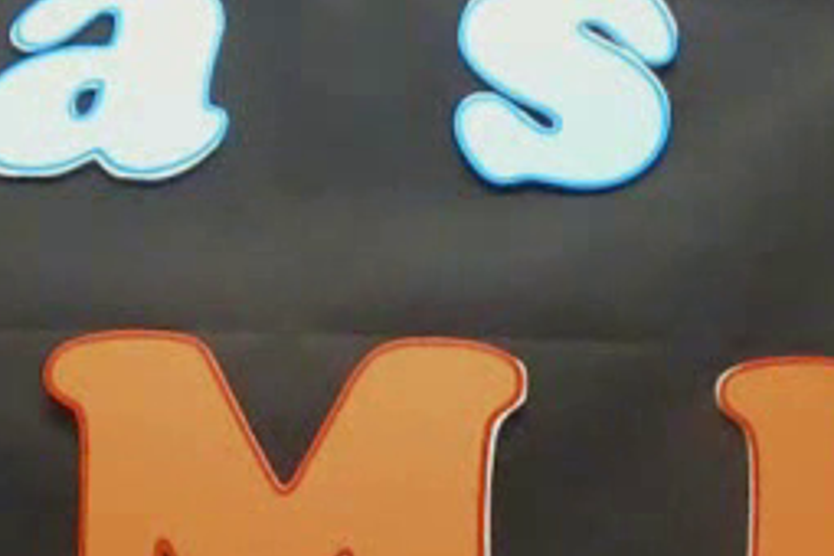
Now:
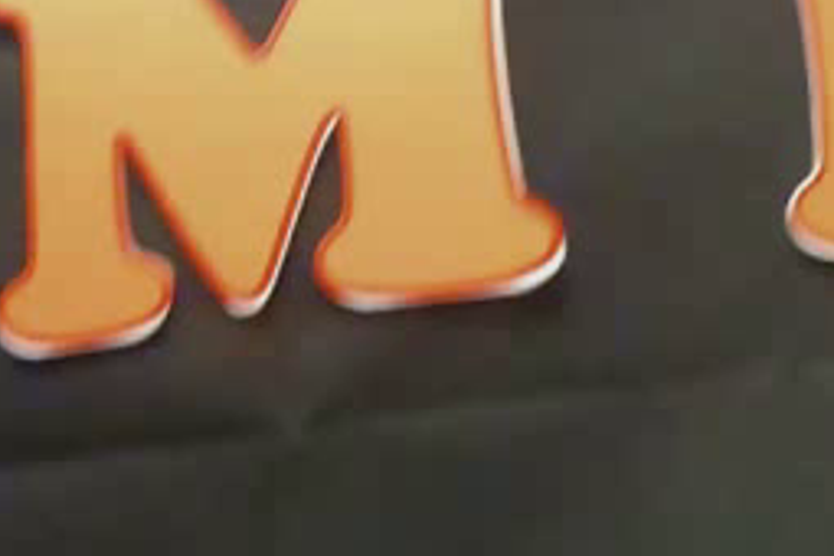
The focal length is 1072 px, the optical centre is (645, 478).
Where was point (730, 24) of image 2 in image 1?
[688, 484]
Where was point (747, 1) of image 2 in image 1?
[705, 464]
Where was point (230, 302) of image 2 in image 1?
out of view
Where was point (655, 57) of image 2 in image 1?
[617, 518]
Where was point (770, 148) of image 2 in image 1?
out of view
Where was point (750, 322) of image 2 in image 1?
out of view
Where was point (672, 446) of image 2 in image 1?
out of view
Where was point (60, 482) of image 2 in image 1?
out of view
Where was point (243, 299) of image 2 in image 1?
out of view
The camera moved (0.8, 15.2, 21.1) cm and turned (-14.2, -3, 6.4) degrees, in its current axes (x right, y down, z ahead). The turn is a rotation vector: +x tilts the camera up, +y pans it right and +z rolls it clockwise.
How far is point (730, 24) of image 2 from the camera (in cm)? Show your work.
Same point in image 1: (688, 484)
Lens distortion: too large to triangulate
Depth ≈ 71.8 cm
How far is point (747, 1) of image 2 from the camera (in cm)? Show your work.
Same point in image 1: (705, 464)
Lens distortion: too large to triangulate
Depth ≈ 71.9 cm
